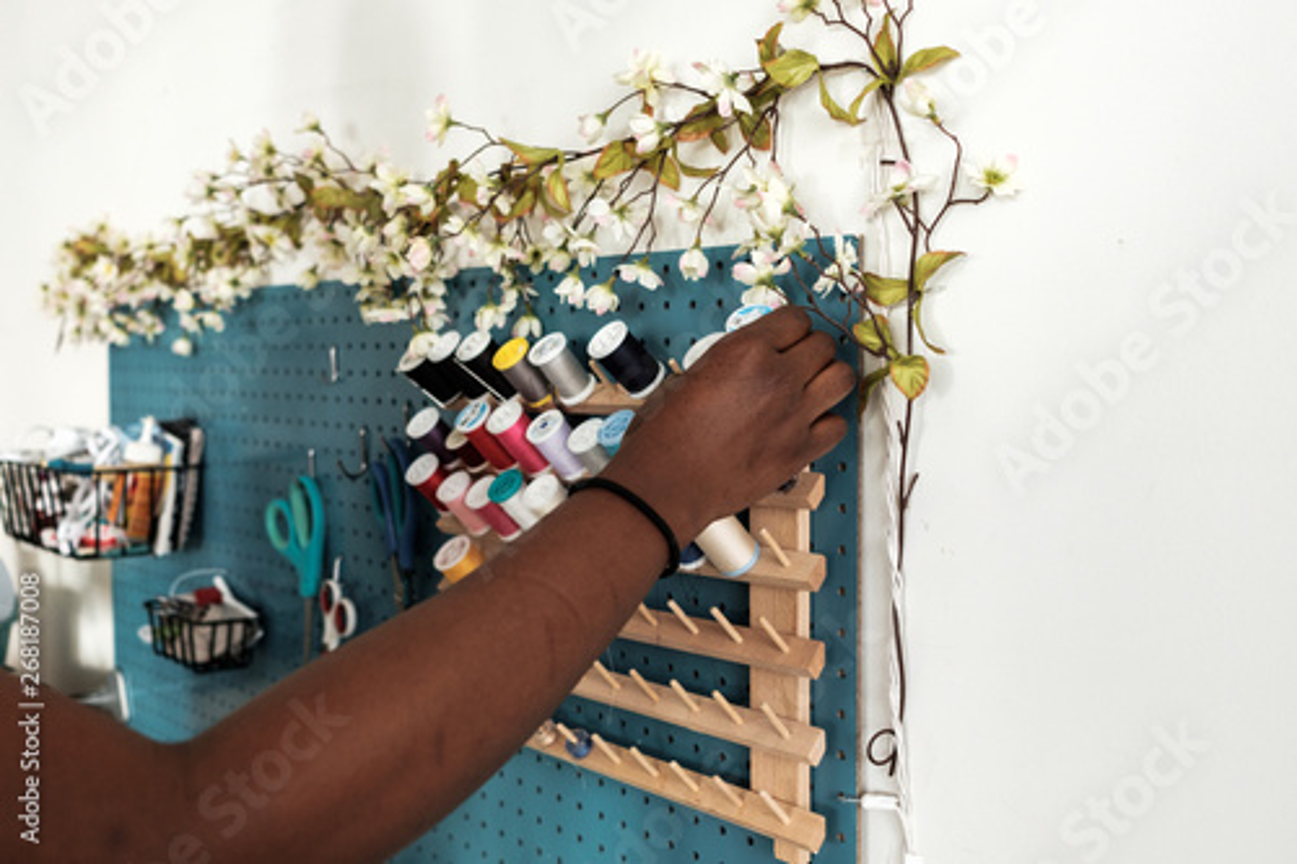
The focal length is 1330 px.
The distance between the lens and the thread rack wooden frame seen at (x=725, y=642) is 87.3 cm.
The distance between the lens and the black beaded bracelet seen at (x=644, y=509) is 69.6 cm.
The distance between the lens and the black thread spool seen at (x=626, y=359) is 86.3 cm.
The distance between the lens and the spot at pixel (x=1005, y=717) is 79.7 cm.
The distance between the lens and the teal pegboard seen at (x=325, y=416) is 120.1 cm.
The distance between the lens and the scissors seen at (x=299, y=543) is 120.8 cm.
